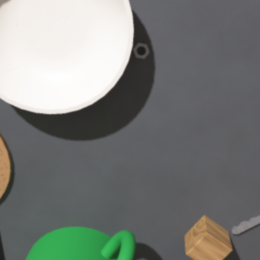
| closer: the bowl located at 42,21 or point 73,186 | bowl located at 42,21 |
| depth to the cube located at 207,243 (millimetres) | 295 |
| camera depth of the nut located at 138,53 (millimetres) | 270 |
| point 196,37 distance to camera (millimetres) | 267 |
| Euclidean distance point 181,194 to the cube located at 207,243 (millimetres) | 41 |
| point 149,42 / the bowl located at 42,21 distance (millimetres) | 71 |
| point 181,194 observed depth (millimetres) | 310 |
